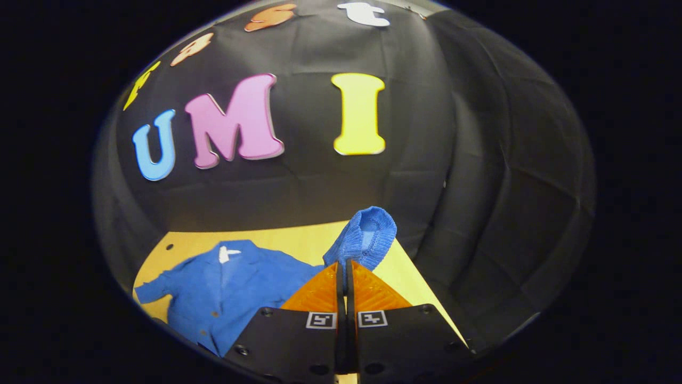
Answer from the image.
Quick one: depth of the tabletop at column 298, row 240? No need to be exact.
574 mm.
distance camera the spot at pixel column 222, row 159
No need to be exact.
457 mm.
Report the point-to-point distance between the spot at pixel column 304, row 112 and the tabletop at column 298, row 240. No need to be exact.
481 mm.
Is the spot at pixel column 437, row 273 nearer to the camera than the spot at pixel column 427, row 97, or the other way round?
The spot at pixel column 427, row 97.
